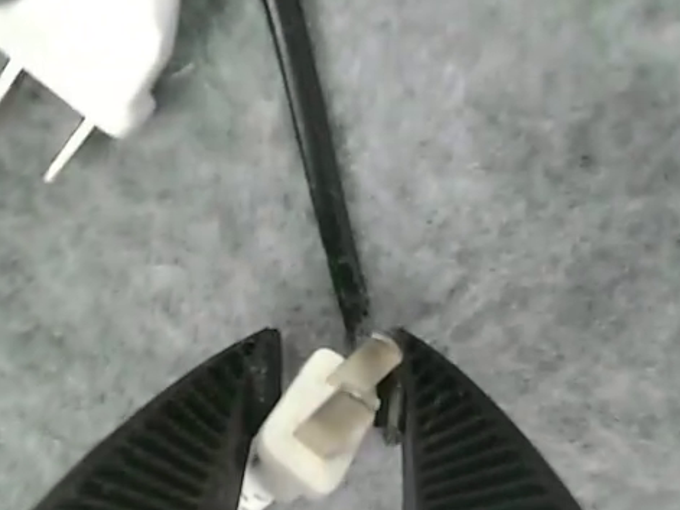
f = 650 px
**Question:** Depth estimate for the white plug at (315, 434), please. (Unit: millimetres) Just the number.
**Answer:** 106

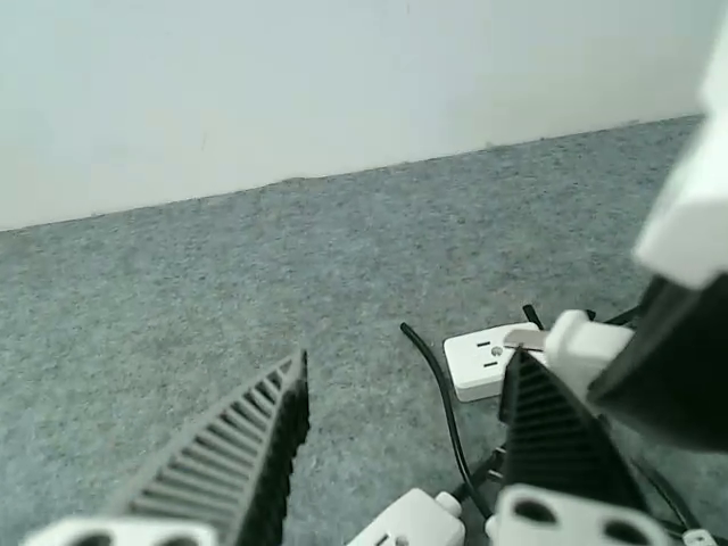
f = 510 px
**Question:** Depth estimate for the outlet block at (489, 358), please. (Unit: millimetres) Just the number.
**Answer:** 256

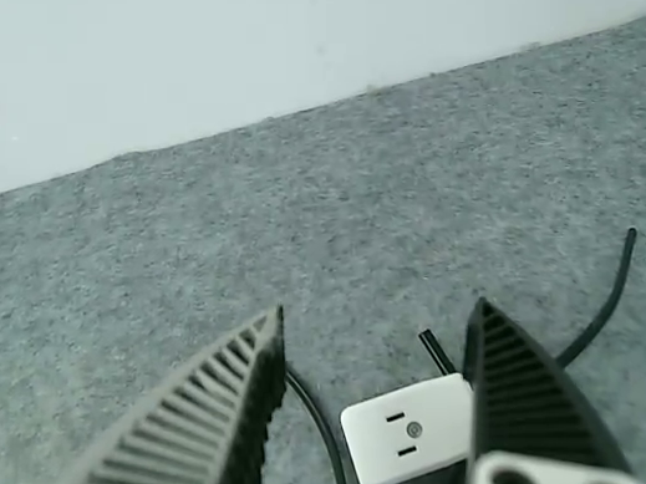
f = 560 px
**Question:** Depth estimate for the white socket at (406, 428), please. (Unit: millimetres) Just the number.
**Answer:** 205

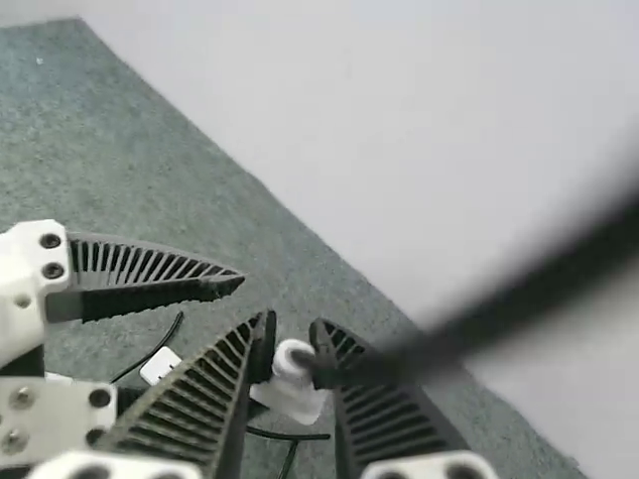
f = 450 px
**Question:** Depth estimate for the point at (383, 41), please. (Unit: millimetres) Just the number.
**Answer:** 431

